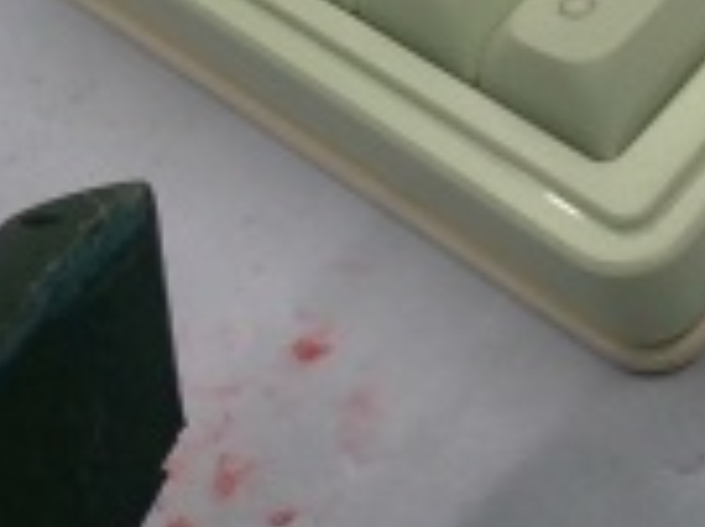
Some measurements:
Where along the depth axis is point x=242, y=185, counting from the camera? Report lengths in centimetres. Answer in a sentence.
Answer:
As far as I can tell, point x=242, y=185 is 15.5 cm from the camera.
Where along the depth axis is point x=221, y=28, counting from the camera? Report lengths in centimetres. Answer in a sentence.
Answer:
As far as I can tell, point x=221, y=28 is 13.9 cm from the camera.
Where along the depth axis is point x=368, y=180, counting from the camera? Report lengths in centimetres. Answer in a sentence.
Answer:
As far as I can tell, point x=368, y=180 is 14.1 cm from the camera.
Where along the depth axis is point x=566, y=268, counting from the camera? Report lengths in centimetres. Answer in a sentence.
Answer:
As far as I can tell, point x=566, y=268 is 11.0 cm from the camera.
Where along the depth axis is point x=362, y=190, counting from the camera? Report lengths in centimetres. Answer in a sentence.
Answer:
As far as I can tell, point x=362, y=190 is 14.3 cm from the camera.
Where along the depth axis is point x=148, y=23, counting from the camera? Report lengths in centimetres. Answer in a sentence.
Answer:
As far as I can tell, point x=148, y=23 is 16.7 cm from the camera.
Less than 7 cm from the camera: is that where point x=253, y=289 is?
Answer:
No
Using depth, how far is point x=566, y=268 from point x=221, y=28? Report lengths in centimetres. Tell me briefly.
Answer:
The Euclidean distance from point x=566, y=268 to point x=221, y=28 measures 5.4 cm.
